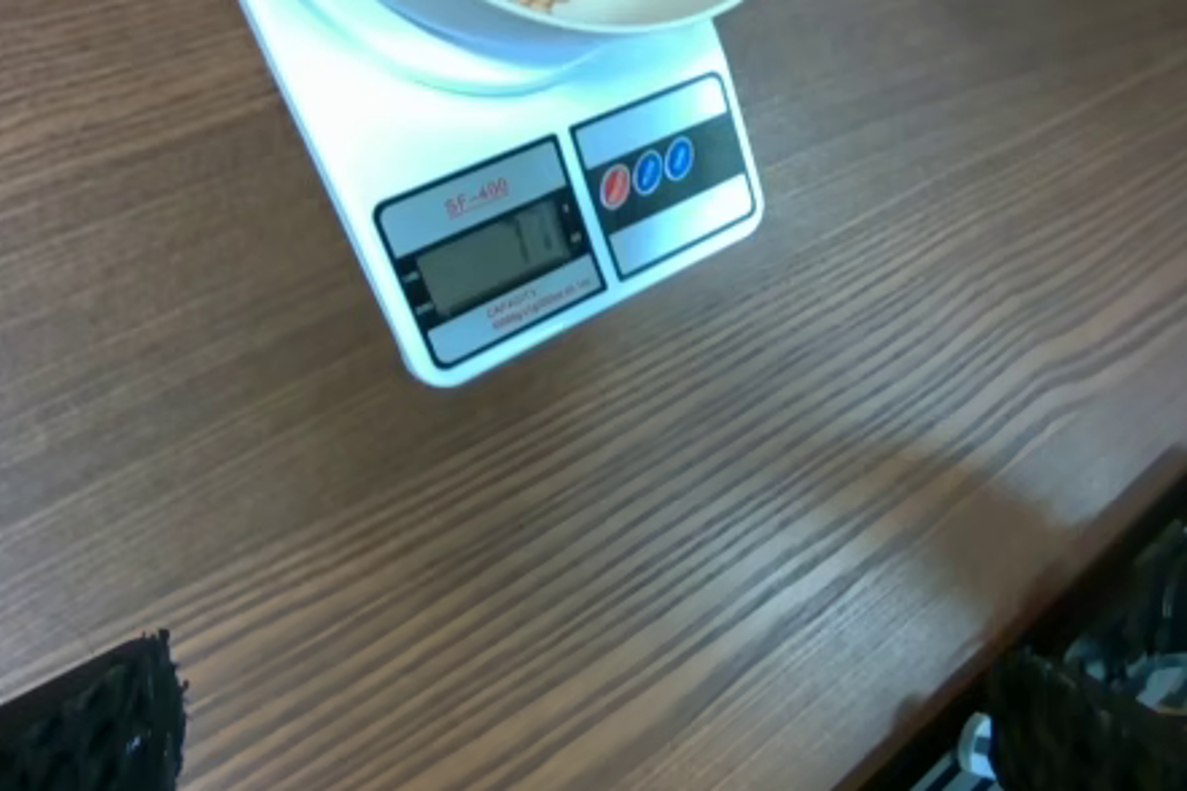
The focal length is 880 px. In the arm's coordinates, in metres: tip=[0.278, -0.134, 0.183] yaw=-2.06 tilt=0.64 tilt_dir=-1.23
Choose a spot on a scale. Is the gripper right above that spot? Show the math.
Scale: pixel (536, 170)
Where the gripper would land: (318, 491)
Gap right in the image ≈ 0.064 m
Gap up in the image ≈ 0.103 m
Image right, in the arm's axes = (cos(yaw), sin(yaw)) = (cos(-2.06), sin(-2.06)) = (-0.470, -0.883)
Image up, in the arm's axes = (-sin(yaw), cos(yaw)) = (0.883, -0.470)
Move = gap right · image right + gap up · image up = 0.064 · (-0.470, -0.883) + 0.103 · (0.883, -0.470) = (0.061, -0.105) m
Goal = tip + move = (0.278, -0.134) + (0.061, -0.105) = (0.339, -0.239) m
Length of the move = √(0.061² + (-0.105)²) = 0.121 m
Lined up (within 0.02 m)? 0.121 ≥ 0.02, so no
